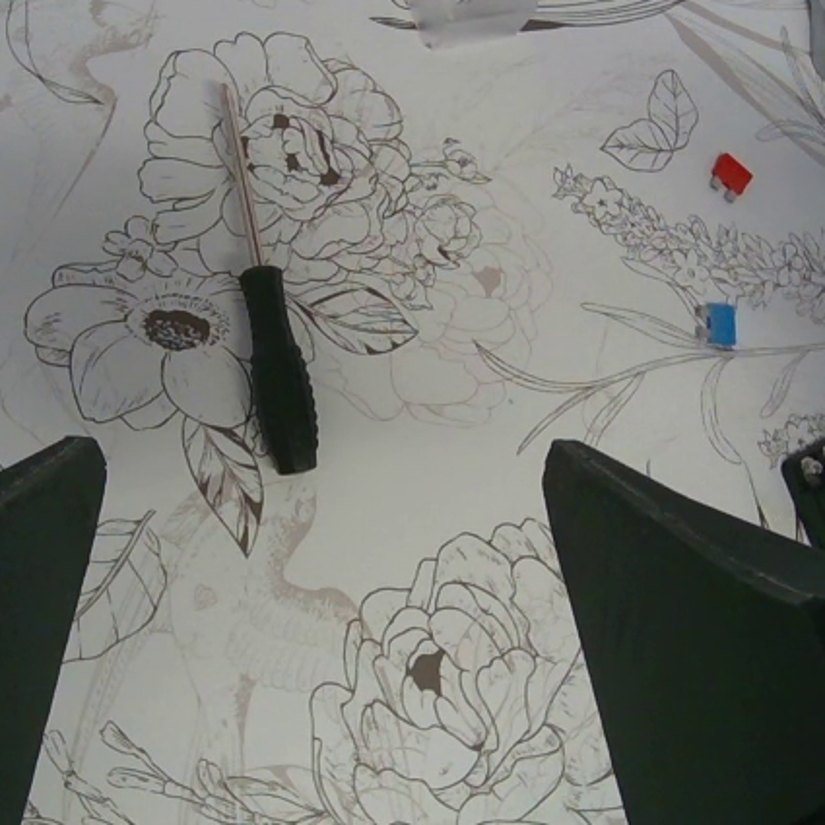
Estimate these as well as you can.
Operator check: the red fuse @ (728, 175) left or right of TCP? Answer: right
remaining end effector advance to the blue fuse @ (715, 319) in mm? No need to be exact. Answer: 154 mm
Compute the distance along the gripper's forward axis from the finger tips to the red fuse @ (728, 175). Answer in mm. No need to be exact. Answer: 218 mm
what's the forward distance to the black-handled screwdriver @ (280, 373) from the fingertips along the gripper's axis
Answer in mm. No need to be exact. Answer: 84 mm
How far should the hand move laterally to line up with the blue fuse @ (715, 319) in mm? No need to be exact. Answer: 182 mm to the right
